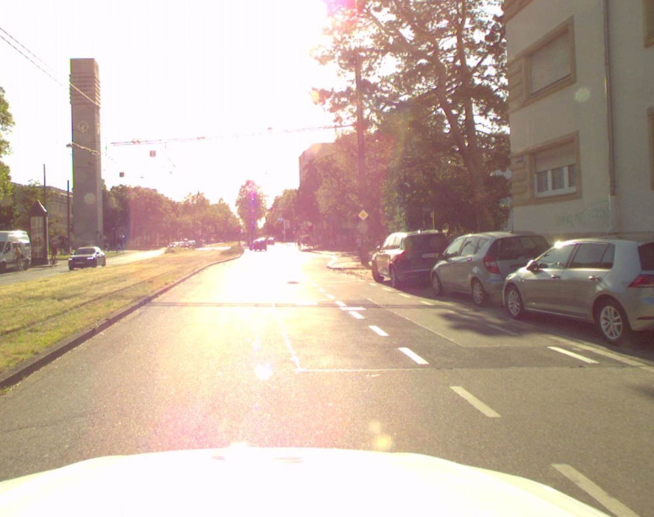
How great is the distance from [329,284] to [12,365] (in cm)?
1337

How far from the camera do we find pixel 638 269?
7961mm

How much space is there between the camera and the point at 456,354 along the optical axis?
24.5ft

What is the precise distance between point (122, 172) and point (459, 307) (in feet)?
82.6

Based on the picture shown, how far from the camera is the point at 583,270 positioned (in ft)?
29.0

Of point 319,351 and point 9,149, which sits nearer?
point 319,351

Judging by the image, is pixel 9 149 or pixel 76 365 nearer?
pixel 76 365

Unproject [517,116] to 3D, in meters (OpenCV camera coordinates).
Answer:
(6.11, -4.67, 19.51)

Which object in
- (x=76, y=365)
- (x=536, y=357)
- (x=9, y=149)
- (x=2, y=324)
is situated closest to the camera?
(x=76, y=365)

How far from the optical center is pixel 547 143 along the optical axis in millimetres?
17613

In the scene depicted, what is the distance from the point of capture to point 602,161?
50.0 feet

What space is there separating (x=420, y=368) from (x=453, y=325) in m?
3.47

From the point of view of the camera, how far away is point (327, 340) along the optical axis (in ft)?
27.3

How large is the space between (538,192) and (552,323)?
9.77 metres

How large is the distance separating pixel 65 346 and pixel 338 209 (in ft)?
159

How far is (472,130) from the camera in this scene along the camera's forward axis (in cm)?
3137

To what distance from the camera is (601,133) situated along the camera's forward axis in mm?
15227

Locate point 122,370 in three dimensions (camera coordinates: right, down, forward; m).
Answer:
(-2.44, 1.30, 6.40)

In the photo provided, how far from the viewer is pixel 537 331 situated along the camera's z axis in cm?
944

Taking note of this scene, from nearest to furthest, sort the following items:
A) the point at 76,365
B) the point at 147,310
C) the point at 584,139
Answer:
the point at 76,365, the point at 147,310, the point at 584,139

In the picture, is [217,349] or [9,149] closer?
[217,349]

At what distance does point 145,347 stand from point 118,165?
23.4 meters

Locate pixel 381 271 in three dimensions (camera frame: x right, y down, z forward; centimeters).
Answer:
(172, 43, 2022)
